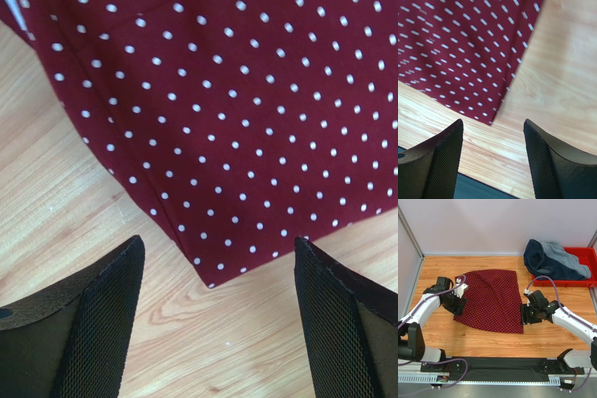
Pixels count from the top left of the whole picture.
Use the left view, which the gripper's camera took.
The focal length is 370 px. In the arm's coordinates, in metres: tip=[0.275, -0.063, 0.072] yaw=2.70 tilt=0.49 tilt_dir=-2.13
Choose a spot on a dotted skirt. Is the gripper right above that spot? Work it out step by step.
Dotted skirt: at (296, 116)
Where the gripper would land: (213, 193)
Offset right in the picture ≈ 0.042 m
Offset up in the picture ≈ 0.041 m
Picture right, in the arm's axes = (cos(yaw), sin(yaw)) = (cos(2.70), sin(2.70)) = (-0.904, 0.427)
Picture up, in the arm's axes = (-sin(yaw), cos(yaw)) = (-0.427, -0.904)
Move = offset right × picture right + offset up × picture up = 0.042 × (-0.904, 0.427) + 0.041 × (-0.427, -0.904) = (-0.055, -0.019) m
Goal = tip + move = (0.275, -0.063) + (-0.055, -0.019) = (0.220, -0.082) m
Distance to move = √((-0.055)² + (-0.019)²) = 0.058 m
Lined up (within 0.02 m)? 0.058 ≥ 0.02, so no
